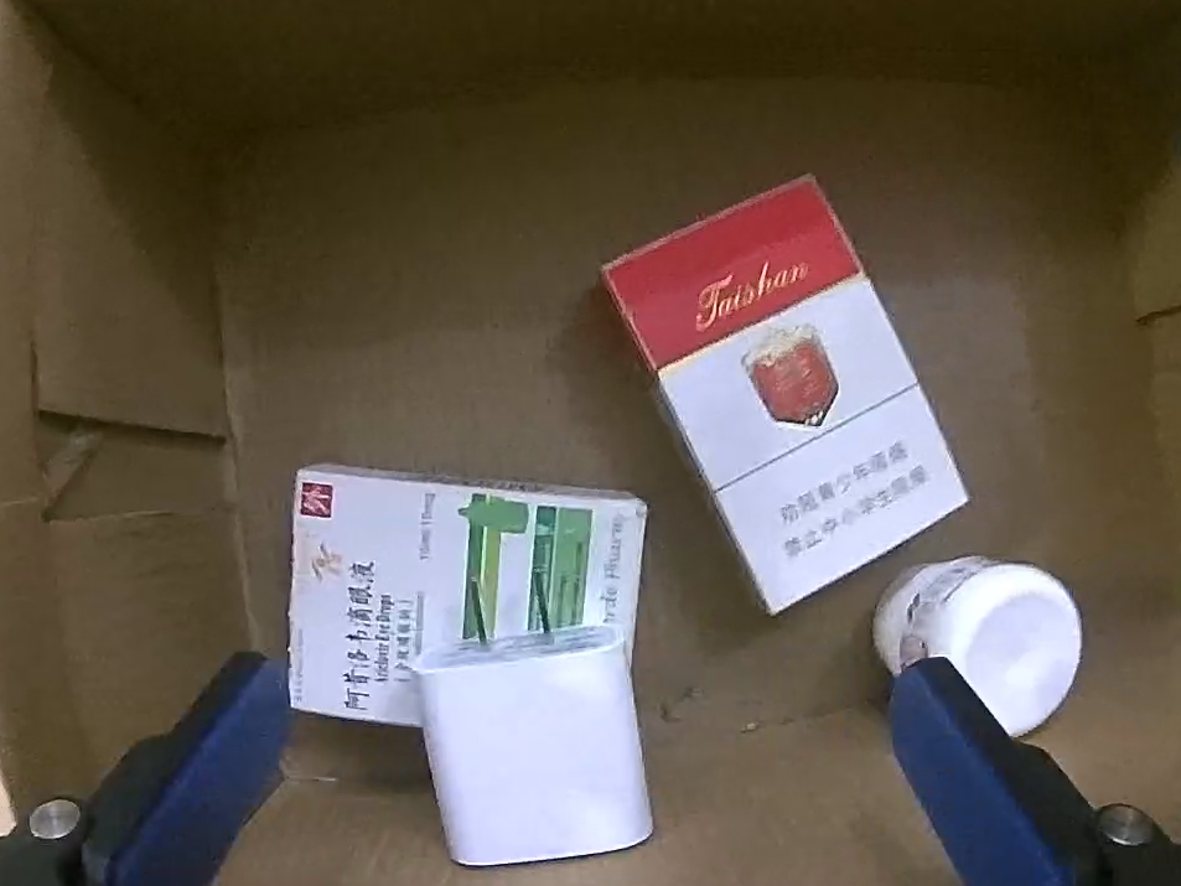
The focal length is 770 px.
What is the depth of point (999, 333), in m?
0.184
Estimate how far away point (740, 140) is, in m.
0.192
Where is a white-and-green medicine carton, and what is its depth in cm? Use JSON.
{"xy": [408, 568], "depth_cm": 16.3}
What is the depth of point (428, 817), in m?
0.157
